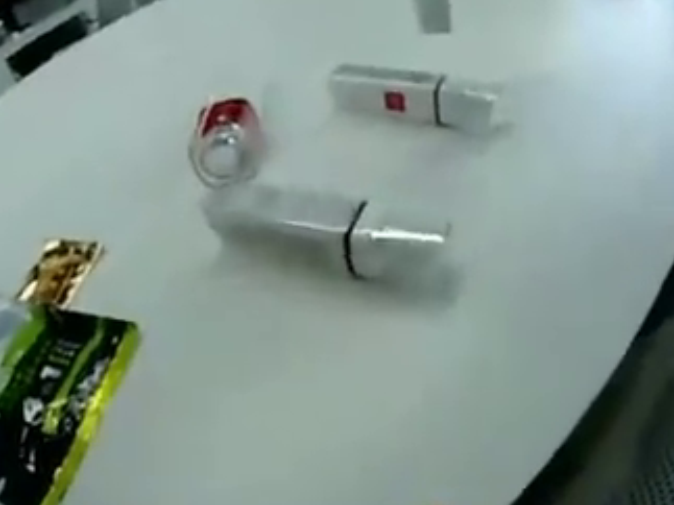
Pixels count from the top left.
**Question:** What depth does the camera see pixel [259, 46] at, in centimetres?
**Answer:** Around 45.6 centimetres.

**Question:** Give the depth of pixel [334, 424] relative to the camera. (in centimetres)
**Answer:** Looks like 15.9 centimetres.

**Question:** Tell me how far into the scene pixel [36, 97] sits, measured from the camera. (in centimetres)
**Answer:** 61.0 centimetres from the camera.

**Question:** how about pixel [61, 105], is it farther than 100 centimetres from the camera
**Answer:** nope

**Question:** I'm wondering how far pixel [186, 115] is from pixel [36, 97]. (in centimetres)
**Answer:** It comes to 48.0 centimetres.

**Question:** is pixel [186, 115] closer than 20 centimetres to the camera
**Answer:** nope

